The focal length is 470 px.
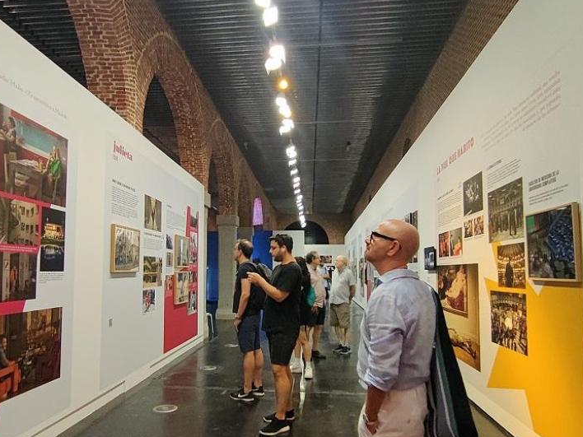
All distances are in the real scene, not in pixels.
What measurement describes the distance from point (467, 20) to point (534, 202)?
422cm

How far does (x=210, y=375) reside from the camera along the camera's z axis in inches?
243

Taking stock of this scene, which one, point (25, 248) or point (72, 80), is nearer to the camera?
point (25, 248)

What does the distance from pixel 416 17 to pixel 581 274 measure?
5288 mm

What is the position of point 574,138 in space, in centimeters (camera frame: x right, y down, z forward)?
(162, -46, 281)

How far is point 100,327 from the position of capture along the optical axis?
4.43m

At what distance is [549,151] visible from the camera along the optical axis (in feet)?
10.1

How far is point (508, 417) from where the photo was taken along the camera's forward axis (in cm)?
377

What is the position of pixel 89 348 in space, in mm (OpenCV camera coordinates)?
(-1854, 1191, 4237)

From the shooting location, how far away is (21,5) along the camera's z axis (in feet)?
20.9

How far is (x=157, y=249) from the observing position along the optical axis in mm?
6104

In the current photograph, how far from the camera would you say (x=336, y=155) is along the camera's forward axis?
1533 cm

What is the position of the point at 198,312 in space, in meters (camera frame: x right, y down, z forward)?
(-1.68, 1.69, 8.45)

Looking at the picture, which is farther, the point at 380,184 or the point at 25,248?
the point at 380,184

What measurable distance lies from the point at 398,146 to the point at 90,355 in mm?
9631

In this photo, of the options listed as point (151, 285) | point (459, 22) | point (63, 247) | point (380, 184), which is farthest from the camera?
point (380, 184)

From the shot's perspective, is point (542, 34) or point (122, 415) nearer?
point (542, 34)

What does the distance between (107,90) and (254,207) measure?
11913mm

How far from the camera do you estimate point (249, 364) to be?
502 centimetres

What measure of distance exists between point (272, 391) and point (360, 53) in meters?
5.57

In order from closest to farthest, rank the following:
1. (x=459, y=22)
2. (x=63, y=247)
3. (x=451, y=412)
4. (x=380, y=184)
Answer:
(x=451, y=412), (x=63, y=247), (x=459, y=22), (x=380, y=184)

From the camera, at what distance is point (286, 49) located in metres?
7.73

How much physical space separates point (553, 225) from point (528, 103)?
94 cm
